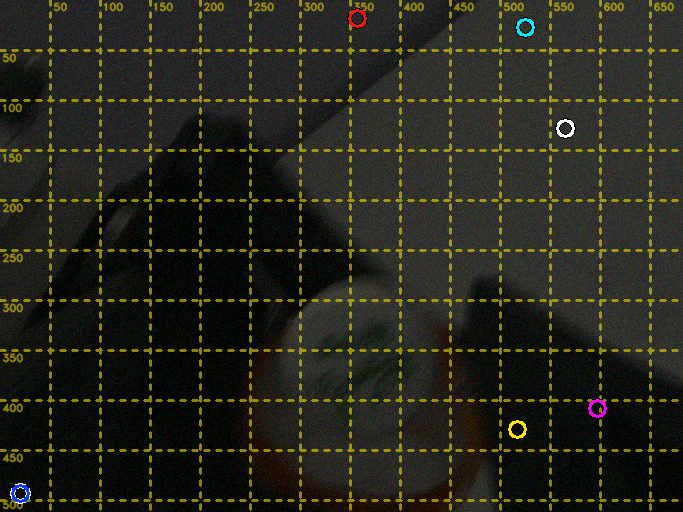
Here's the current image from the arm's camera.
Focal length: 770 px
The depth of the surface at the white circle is 29.0 inches.
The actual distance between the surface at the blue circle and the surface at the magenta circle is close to 2.5 inches.
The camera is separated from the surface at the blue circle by 3.4 inches.
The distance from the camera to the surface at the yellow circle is 4.5 inches.
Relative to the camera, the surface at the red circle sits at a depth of 30.8 inches.
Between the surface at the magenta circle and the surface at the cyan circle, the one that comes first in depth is the surface at the magenta circle.
